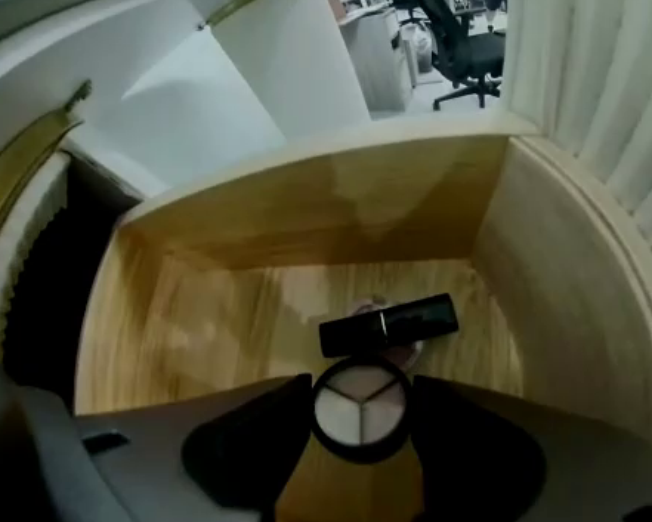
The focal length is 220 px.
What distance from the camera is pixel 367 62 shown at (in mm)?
1186

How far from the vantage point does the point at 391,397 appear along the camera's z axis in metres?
0.08

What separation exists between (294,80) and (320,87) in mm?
63

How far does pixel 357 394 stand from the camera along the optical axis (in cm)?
8.9

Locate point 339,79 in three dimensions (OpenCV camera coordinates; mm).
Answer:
(18, -453, 472)

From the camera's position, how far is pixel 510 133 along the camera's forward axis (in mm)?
50

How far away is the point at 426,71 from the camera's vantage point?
1.51 m

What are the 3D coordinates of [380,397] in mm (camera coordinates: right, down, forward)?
(22, 59, 85)

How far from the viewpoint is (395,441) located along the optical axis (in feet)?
0.24

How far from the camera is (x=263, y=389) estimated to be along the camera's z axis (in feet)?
0.26

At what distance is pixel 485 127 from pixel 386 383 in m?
0.11

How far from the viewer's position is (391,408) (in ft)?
0.27

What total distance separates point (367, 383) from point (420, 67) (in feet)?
7.80

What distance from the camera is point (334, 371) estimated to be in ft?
0.31

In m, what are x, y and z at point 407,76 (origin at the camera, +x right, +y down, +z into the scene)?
(0.555, -1.405, 1.336)

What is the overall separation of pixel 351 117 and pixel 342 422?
67.2 centimetres
